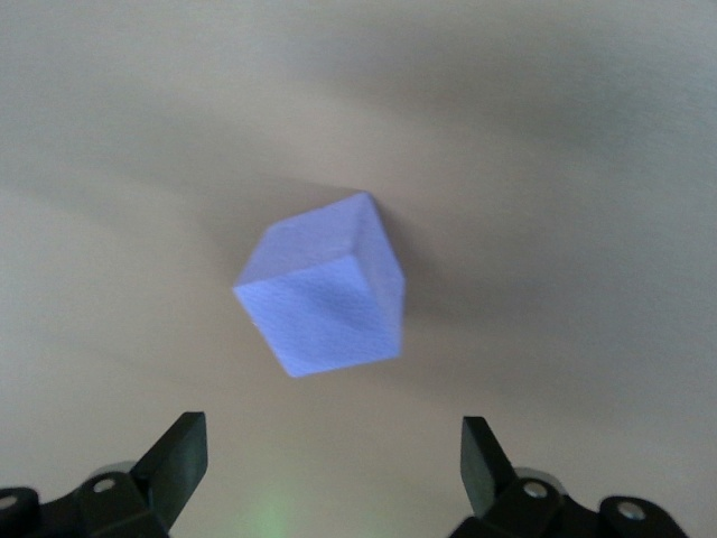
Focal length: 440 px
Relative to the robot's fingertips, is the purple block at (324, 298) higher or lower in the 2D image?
higher
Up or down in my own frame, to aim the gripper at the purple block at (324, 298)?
up
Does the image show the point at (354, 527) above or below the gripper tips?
below
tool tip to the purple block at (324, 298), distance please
58 mm
